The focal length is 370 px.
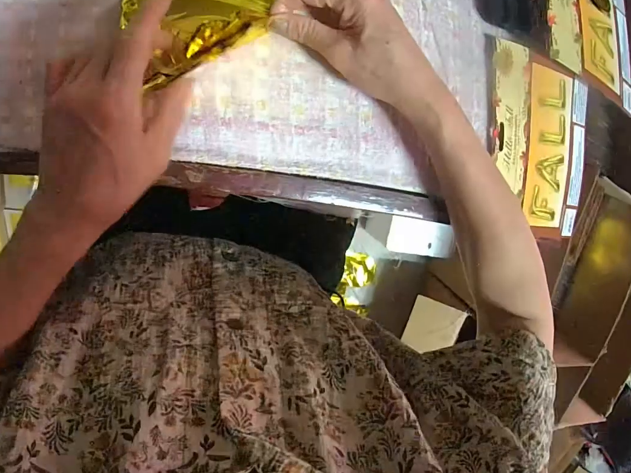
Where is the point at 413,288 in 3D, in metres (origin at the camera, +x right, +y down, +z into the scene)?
(0.292, 0.146, 1.065)

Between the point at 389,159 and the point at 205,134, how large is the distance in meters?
0.159

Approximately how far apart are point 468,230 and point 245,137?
0.658 ft

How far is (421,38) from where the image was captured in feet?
0.984

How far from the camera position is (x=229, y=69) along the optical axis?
276 millimetres

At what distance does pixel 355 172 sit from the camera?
31.7 cm

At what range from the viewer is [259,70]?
0.280 metres

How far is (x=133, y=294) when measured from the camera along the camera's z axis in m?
0.270

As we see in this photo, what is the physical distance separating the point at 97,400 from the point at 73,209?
0.121m

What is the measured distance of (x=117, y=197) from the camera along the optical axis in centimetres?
20.6

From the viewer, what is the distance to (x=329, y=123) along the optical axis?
302 mm

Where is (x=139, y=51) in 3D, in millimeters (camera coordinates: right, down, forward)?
(-96, -111, 183)

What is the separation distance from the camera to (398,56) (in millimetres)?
236

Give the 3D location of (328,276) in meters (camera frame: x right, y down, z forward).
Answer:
(0.021, 0.061, 0.579)

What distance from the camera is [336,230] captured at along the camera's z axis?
56.7 centimetres
